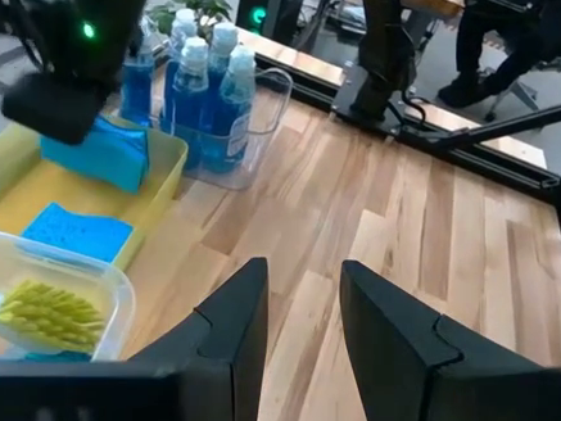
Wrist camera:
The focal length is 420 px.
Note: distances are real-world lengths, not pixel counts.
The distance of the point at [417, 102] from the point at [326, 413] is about 647 millimetres.
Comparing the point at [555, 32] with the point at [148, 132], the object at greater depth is the point at [555, 32].
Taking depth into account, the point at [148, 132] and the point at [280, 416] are 348 millimetres apart.
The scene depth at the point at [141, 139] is 483 millimetres.
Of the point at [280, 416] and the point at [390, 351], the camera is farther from the point at [280, 416].
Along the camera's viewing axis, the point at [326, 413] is 390 millimetres out.
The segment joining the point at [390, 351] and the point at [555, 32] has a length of 2785 millimetres.
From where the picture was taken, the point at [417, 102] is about 835 millimetres away.
